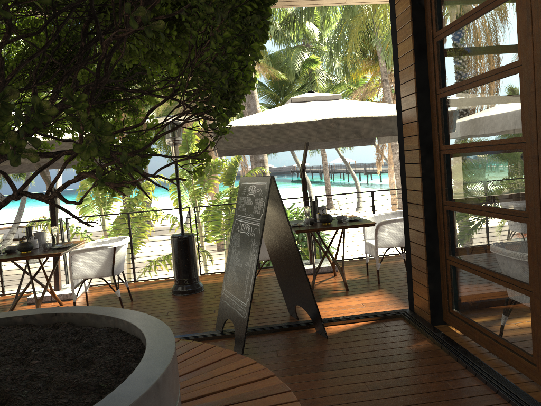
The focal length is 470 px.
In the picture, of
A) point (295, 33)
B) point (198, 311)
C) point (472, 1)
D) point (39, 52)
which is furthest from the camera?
point (295, 33)

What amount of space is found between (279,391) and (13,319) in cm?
133

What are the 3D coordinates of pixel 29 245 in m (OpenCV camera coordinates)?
(-2.63, 0.56, 5.12)

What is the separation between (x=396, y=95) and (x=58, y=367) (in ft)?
11.8

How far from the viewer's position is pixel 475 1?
10.4 ft

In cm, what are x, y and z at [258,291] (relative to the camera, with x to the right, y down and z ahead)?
(-15, 116, 560)

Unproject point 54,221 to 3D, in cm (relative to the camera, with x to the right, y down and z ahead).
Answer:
(-284, 36, 615)

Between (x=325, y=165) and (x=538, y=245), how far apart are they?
3246 cm

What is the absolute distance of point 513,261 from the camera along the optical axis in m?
2.99

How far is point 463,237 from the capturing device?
11.8ft

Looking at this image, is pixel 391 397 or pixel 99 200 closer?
pixel 391 397

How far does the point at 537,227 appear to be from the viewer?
2.70 meters

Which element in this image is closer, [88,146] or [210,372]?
[88,146]

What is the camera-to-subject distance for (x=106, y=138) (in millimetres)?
887

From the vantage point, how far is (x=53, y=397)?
4.68 feet

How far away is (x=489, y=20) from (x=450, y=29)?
0.49 meters

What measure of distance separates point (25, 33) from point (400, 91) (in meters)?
3.00

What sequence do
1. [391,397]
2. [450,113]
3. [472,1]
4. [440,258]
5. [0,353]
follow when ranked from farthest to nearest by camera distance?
[440,258]
[450,113]
[472,1]
[391,397]
[0,353]

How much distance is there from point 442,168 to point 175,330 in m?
2.81

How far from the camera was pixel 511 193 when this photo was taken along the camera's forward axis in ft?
9.71

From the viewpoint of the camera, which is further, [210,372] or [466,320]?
[466,320]

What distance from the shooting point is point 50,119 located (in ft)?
2.44

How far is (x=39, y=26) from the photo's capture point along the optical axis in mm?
2254
